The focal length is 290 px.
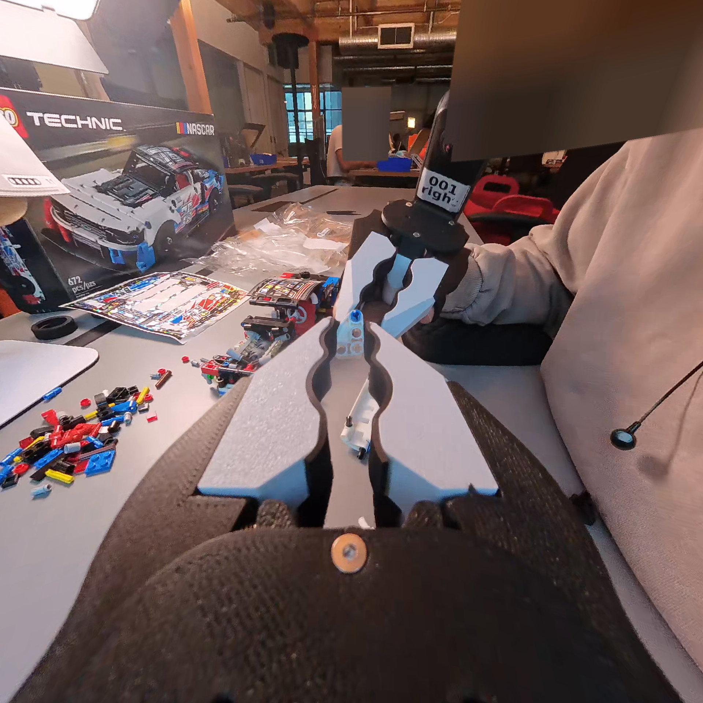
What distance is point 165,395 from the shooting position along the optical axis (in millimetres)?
298

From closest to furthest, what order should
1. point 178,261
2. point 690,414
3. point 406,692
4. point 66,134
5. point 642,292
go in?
1. point 406,692
2. point 690,414
3. point 642,292
4. point 66,134
5. point 178,261

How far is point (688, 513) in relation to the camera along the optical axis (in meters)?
0.154

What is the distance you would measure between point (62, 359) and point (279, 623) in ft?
1.448

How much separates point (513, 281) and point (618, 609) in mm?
326

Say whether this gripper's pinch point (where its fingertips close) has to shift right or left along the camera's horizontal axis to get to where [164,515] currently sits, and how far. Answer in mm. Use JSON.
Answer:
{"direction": "left", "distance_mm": 37}

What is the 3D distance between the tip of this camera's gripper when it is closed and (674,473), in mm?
199

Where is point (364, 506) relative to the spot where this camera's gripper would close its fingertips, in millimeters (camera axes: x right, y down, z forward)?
(9, 124, 55)

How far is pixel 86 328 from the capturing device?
403 millimetres

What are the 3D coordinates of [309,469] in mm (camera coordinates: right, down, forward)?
(-10, 28, 69)

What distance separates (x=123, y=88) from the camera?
0.496 metres

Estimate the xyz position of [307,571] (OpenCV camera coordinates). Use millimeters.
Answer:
(-7, 36, 48)

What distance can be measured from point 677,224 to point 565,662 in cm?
26.7

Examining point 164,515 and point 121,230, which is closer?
point 164,515

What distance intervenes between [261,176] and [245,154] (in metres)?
2.103

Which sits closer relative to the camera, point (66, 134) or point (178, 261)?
point (66, 134)

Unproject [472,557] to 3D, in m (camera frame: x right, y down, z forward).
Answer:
(0.020, 0.035, 0.050)

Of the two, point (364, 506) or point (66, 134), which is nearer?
point (364, 506)

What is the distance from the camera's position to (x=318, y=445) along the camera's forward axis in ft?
0.241

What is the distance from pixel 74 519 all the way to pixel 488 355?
1.277ft

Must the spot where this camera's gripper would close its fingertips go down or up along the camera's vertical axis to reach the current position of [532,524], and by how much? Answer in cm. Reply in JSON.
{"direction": "down", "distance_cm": 4.9}

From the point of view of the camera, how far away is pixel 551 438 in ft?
0.854

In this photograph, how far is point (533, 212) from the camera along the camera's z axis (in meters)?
0.973

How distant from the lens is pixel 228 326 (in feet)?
1.365

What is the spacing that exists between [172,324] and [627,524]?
0.490 m

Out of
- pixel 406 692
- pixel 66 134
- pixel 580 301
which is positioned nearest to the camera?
pixel 406 692

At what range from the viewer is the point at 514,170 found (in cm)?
398.1
